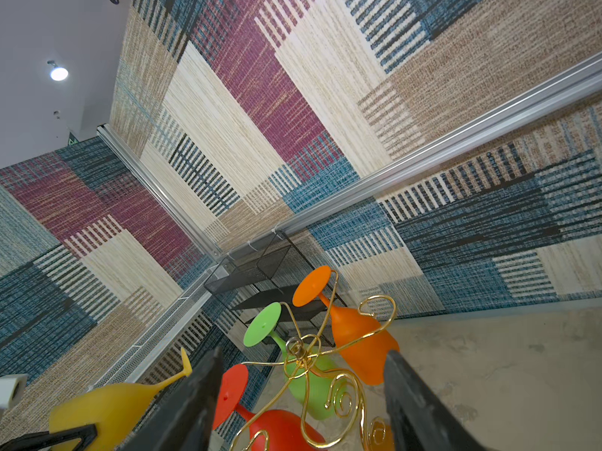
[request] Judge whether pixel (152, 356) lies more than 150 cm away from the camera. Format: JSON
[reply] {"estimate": false}
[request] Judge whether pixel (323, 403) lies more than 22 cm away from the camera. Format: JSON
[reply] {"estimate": true}
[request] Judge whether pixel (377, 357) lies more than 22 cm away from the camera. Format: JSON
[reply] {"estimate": true}
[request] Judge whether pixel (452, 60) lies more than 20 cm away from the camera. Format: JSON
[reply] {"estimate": true}
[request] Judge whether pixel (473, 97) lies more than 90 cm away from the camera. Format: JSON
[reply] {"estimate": false}
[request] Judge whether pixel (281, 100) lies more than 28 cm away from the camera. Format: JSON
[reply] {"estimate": true}
